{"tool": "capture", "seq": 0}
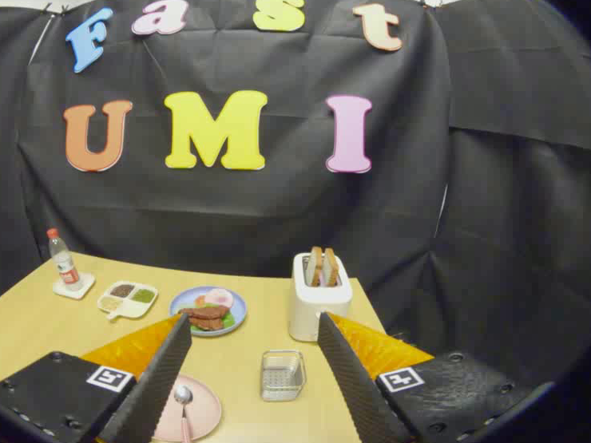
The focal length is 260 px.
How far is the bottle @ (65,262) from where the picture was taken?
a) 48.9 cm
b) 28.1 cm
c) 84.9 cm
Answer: a)
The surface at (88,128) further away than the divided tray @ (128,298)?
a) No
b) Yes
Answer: b)
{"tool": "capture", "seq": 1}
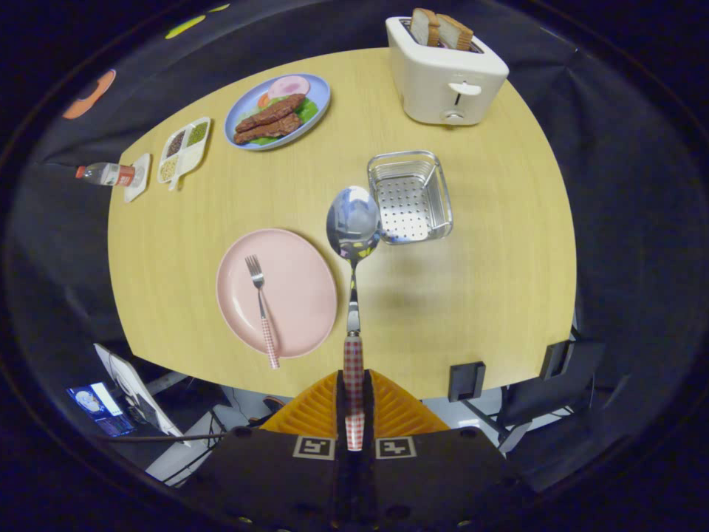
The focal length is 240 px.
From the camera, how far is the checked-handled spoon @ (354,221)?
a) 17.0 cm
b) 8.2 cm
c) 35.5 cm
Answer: a)
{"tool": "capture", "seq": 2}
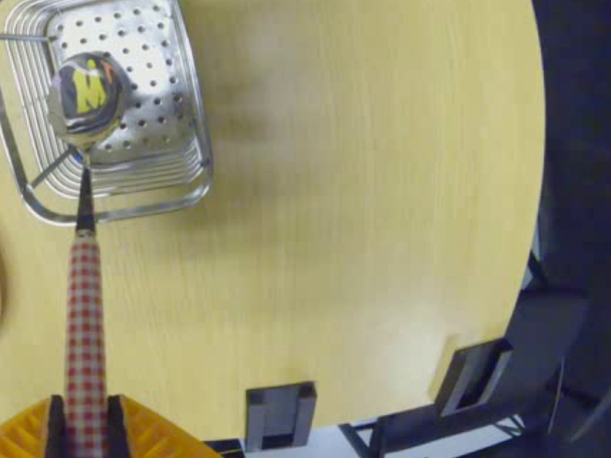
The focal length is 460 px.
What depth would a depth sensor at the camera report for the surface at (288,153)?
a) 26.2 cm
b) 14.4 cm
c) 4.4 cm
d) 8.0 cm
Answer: a)
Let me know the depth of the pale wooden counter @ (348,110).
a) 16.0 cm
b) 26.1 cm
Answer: b)
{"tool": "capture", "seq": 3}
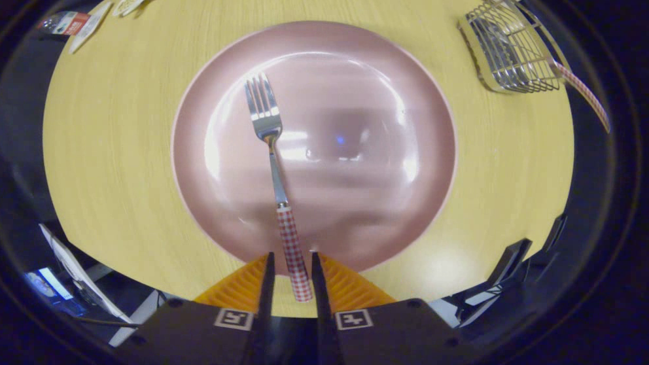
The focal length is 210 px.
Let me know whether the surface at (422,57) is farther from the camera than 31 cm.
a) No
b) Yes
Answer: a)
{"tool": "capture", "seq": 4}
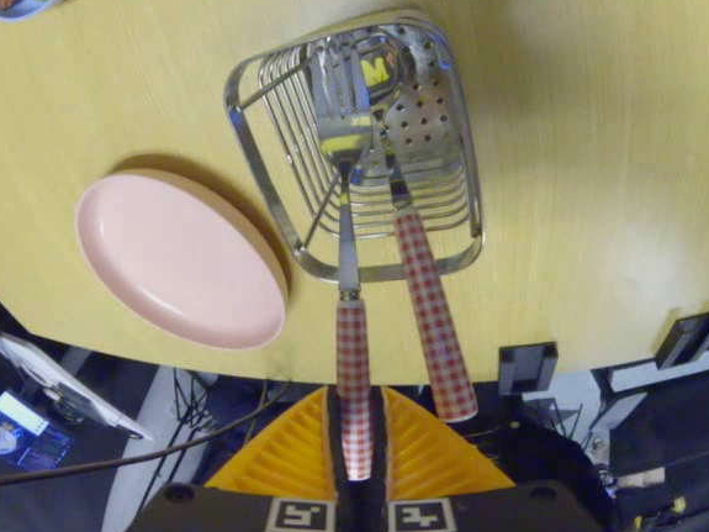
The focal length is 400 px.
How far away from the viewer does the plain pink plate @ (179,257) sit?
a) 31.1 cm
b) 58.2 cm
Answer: a)
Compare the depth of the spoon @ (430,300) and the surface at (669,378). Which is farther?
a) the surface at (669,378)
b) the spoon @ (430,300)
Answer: a)
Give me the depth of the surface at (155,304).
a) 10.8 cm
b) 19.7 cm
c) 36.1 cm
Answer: c)
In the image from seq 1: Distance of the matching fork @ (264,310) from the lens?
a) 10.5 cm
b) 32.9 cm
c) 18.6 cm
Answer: b)
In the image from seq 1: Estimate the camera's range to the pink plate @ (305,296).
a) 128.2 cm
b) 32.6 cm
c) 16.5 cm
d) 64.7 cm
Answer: b)
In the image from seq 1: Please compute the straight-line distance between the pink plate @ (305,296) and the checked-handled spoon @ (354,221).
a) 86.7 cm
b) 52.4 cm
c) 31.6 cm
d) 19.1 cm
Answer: d)
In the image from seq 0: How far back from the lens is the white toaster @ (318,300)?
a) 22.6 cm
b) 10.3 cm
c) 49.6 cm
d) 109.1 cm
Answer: c)
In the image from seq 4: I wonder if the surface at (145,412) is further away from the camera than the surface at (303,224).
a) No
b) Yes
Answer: b)
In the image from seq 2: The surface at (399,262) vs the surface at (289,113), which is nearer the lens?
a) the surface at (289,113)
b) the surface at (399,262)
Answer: a)
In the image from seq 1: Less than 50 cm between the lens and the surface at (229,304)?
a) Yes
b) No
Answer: a)
